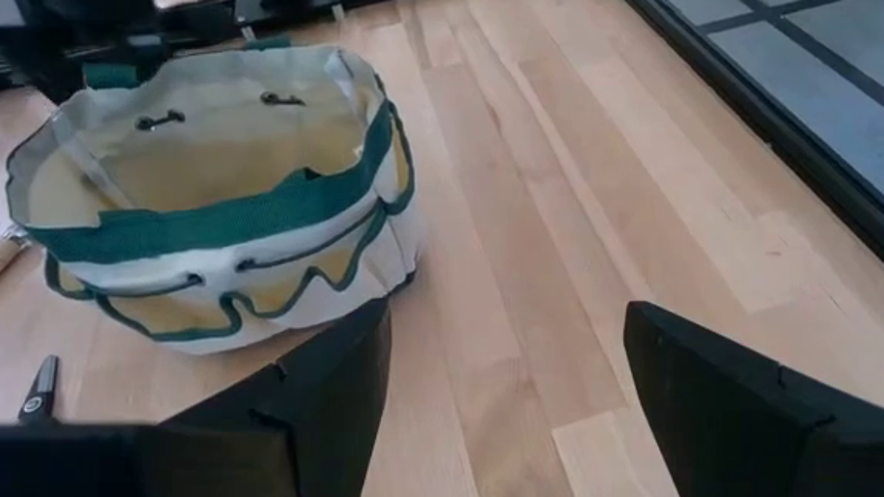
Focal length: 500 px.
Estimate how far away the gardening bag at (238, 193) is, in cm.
23.2
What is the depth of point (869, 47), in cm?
176.7
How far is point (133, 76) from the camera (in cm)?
27.3
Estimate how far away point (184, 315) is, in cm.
24.7
